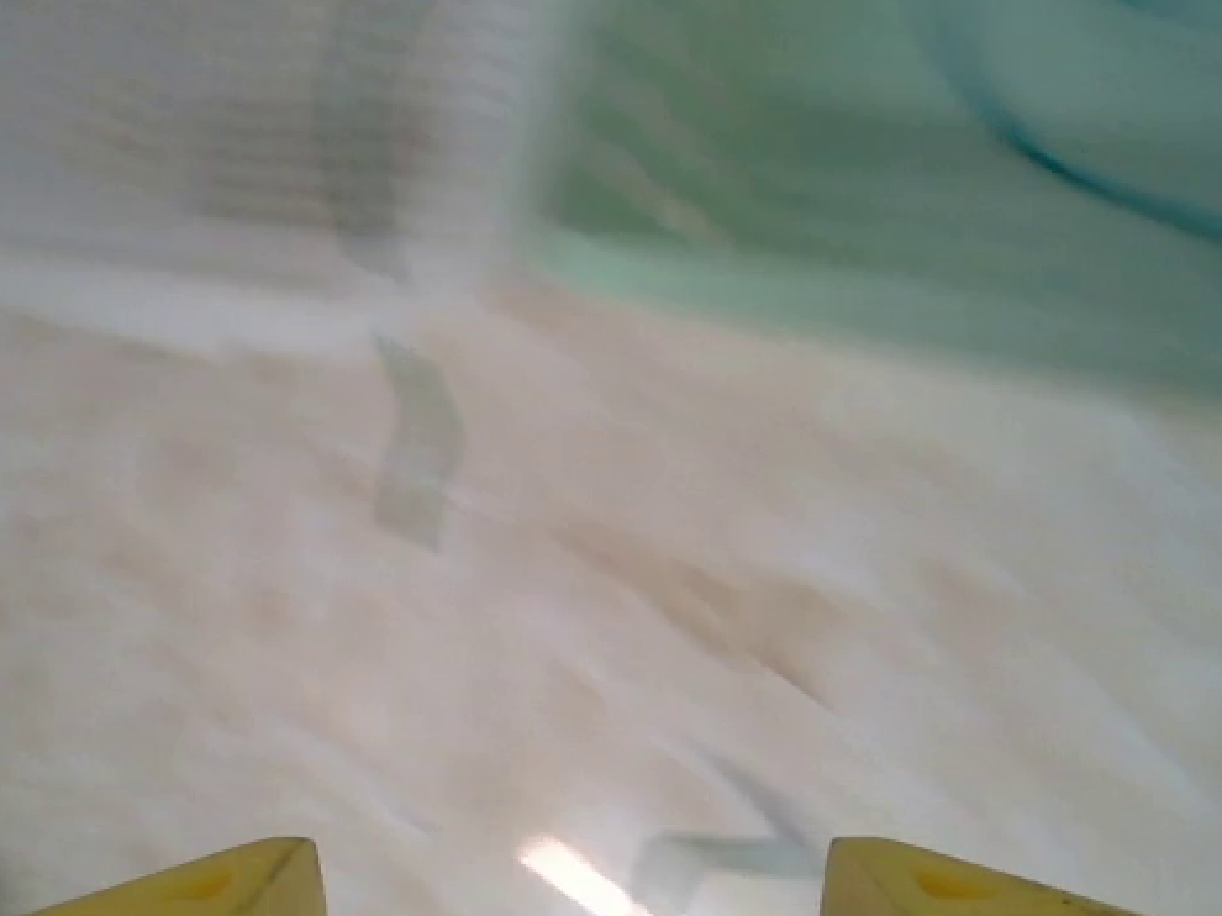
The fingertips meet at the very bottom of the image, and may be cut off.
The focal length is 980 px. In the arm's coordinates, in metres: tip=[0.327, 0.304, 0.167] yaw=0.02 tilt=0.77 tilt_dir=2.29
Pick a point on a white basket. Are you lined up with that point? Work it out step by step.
White basket: at (191, 127)
Spot straight below the gripper: (919, 734)
Offset right in the image ≈ -0.256 m
Offset up in the image ≈ 0.215 m
Image right, in the arm's axes = (cos(yaw), sin(yaw)) = (cos(0.02), sin(0.02)) = (1.000, 0.020)
Image up, in the arm's axes = (-sin(yaw), cos(yaw)) = (-0.020, 1.000)
Move = offset right × image right + offset up × image up = -0.256 × (1.000, 0.020) + 0.215 × (-0.020, 1.000) = (-0.260, 0.210) m
Goal = tip + move = (0.327, 0.304) + (-0.260, 0.210) = (0.067, 0.514) m
Length of the move = √((-0.260)² + 0.210²) = 0.334 m
Lined up (within 0.02 m)? 0.334 ≥ 0.02, so no
